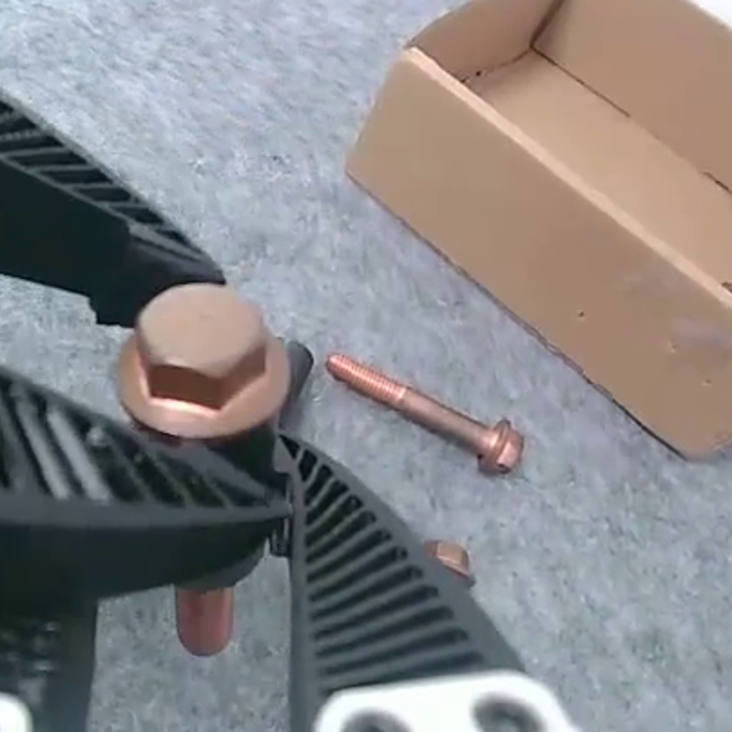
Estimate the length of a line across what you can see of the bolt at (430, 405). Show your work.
Actual span ~ 6.2 cm
Endpoints: (366, 366), (519, 460)
Apparent span = sqrt((519 - 366)**2 + (460 - 366)**2) = 180 px
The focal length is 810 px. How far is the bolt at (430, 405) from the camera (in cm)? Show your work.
Depth = focal length * actual span / apparent span = 810 * 6.2 / 180 = 27.9 cm
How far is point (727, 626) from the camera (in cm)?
28.7
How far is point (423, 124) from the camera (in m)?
0.33
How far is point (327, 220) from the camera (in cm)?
34.8
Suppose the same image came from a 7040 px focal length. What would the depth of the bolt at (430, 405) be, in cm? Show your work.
Depth = focal length * actual span / apparent span = 7040 * 6.2 / 180 = 242.5 cm
